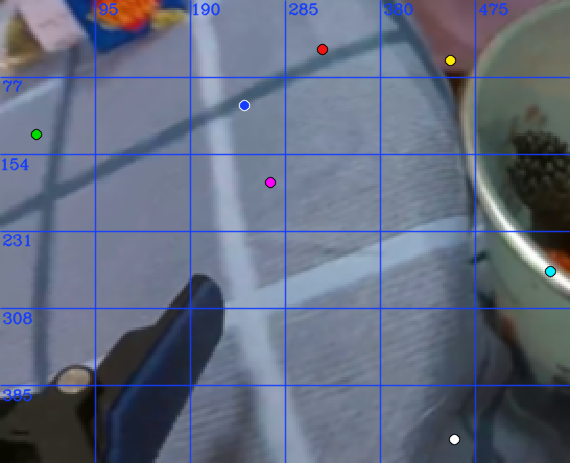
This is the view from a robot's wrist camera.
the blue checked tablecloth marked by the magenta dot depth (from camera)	19.2 cm.
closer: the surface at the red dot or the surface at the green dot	The surface at the red dot.
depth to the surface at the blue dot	22.2 cm.
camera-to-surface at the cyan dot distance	14.9 cm.
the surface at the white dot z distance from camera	14.8 cm.
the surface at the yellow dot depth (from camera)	77.3 cm.
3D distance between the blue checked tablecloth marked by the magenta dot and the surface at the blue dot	5.1 cm.
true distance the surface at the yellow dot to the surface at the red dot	64.9 cm.
